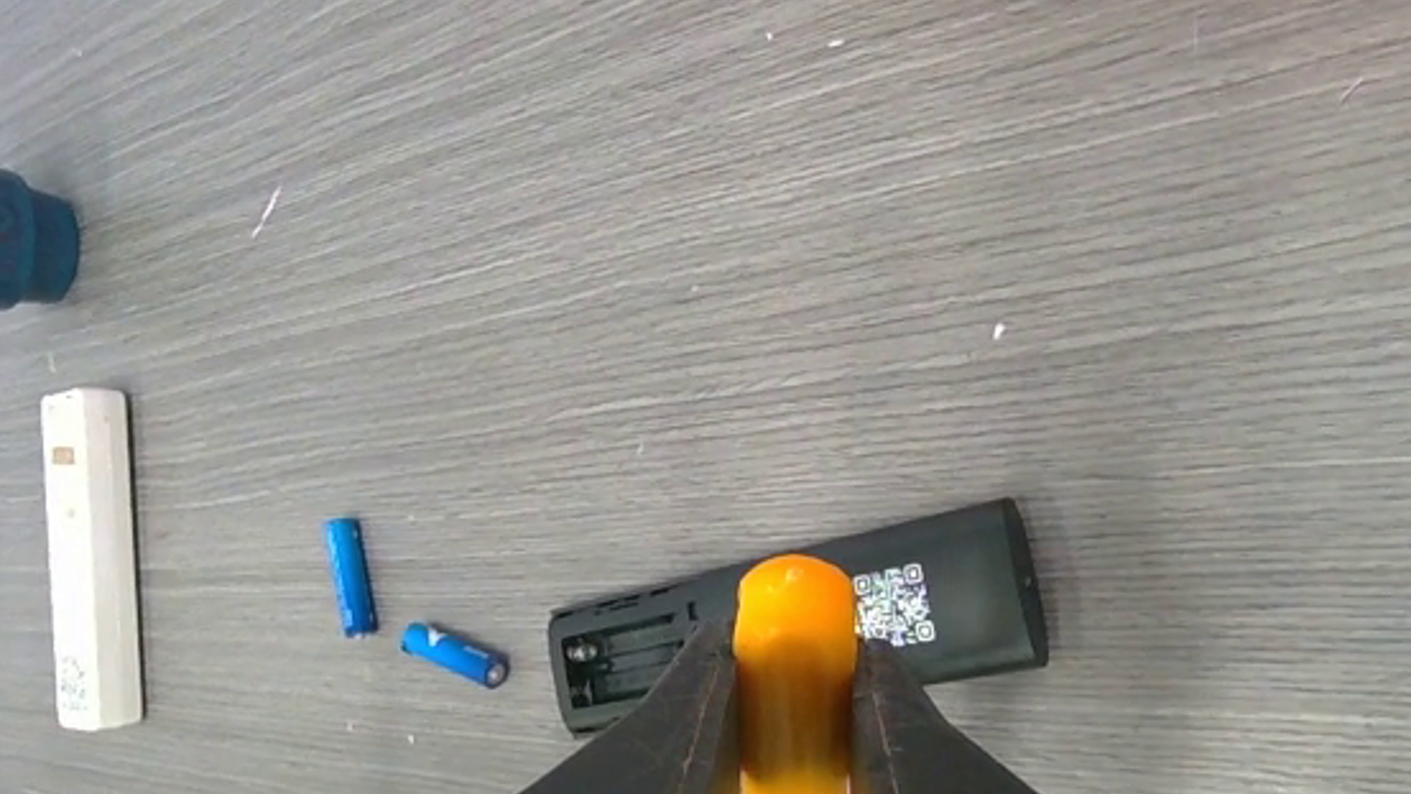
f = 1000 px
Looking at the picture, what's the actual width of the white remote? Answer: Roughly 1.5 inches.
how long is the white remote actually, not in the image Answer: Roughly 5.8 inches.
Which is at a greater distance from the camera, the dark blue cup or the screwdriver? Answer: The dark blue cup.
